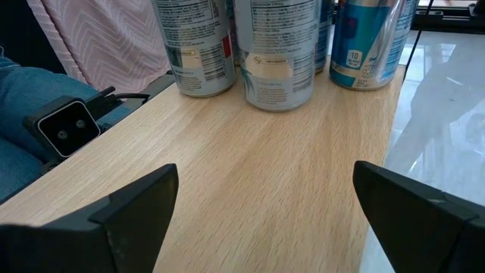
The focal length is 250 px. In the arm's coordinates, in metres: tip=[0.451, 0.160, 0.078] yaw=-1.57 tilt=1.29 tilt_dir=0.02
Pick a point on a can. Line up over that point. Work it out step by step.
Can: at (192, 19)
Spot straight below the gripper: (267, 215)
Error right in the image: about -0.039 m
Error up in the image: about 0.105 m
Image right, in the arm's axes = (cos(yaw), sin(yaw)) = (cos(-1.57), sin(-1.57)) = (0.001, -1.000)
Image up, in the arm's axes = (-sin(yaw), cos(yaw)) = (1.000, 0.001)
Move = error right * image right + error up * image up = -0.039 * (0.001, -1.000) + 0.105 * (1.000, 0.001) = (0.105, 0.039) m
New position = tip + move = (0.451, 0.160) + (0.105, 0.039) = (0.556, 0.199) m
Distance to move = sqrt(0.105^2 + 0.039^2) = 0.112 m
Lined up before moving (within 0.02 m)? 0.112 >= 0.02, so no
